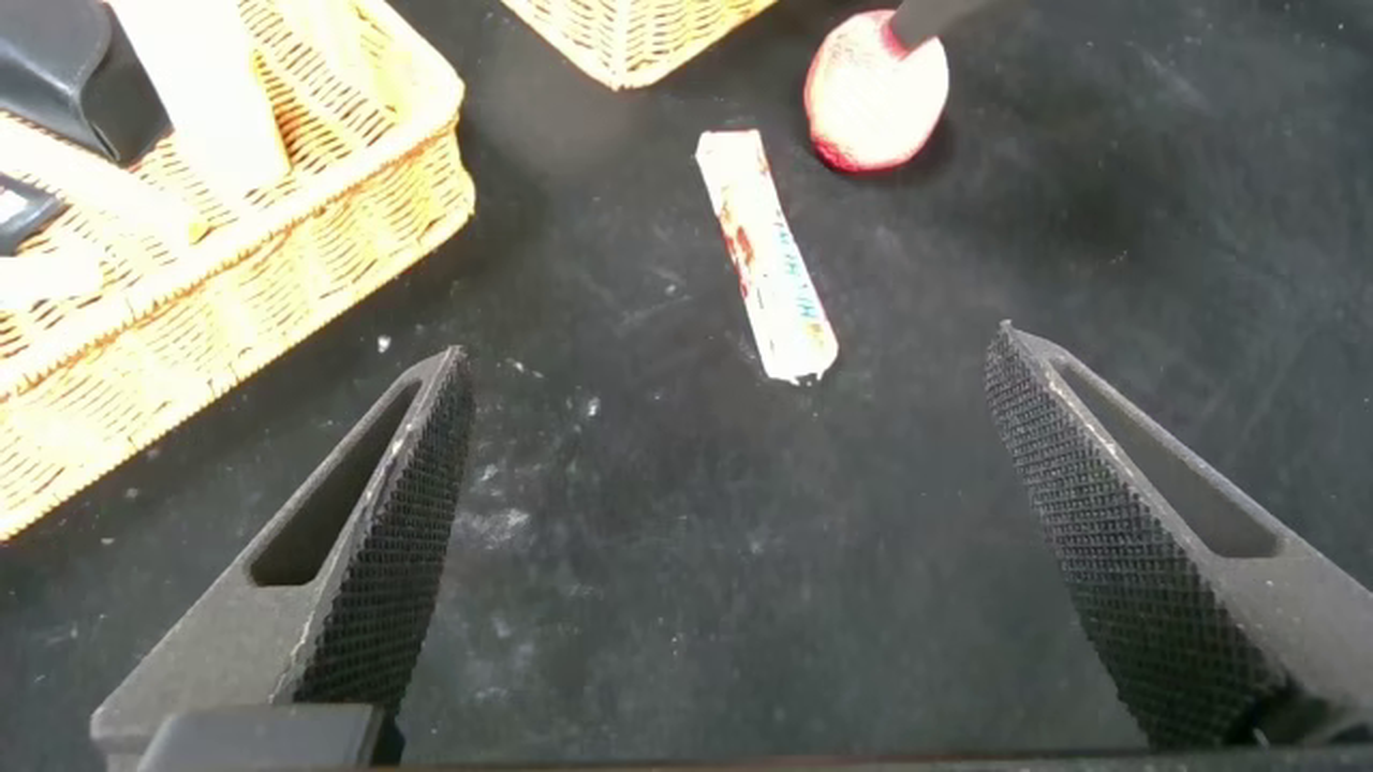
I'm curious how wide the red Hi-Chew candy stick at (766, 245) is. Maybe 3 centimetres.
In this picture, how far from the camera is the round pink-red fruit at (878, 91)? It's about 32 centimetres away.
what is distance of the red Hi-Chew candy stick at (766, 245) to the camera Depth: 31 centimetres.
